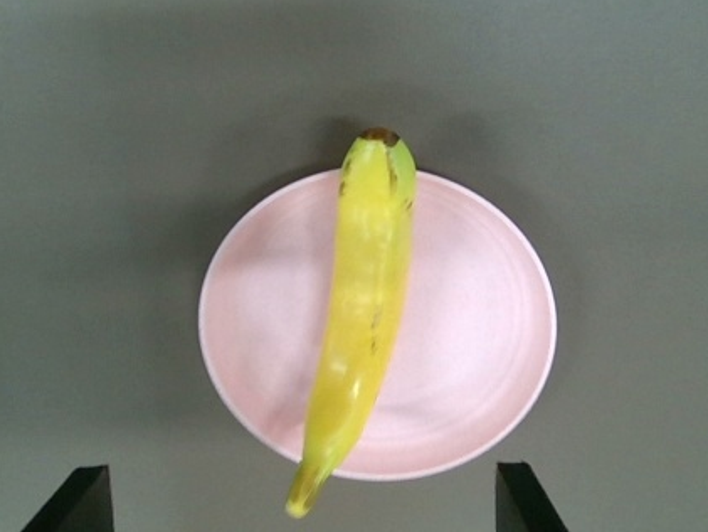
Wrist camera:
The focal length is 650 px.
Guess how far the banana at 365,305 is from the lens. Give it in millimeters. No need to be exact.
314 mm

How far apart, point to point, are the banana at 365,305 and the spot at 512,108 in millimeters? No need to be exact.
127 mm

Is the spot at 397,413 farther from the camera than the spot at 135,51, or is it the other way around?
The spot at 397,413

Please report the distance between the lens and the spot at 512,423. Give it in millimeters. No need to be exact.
378 mm

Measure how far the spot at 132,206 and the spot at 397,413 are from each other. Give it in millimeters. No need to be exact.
201 mm

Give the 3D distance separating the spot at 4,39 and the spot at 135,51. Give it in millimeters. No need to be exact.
71 mm

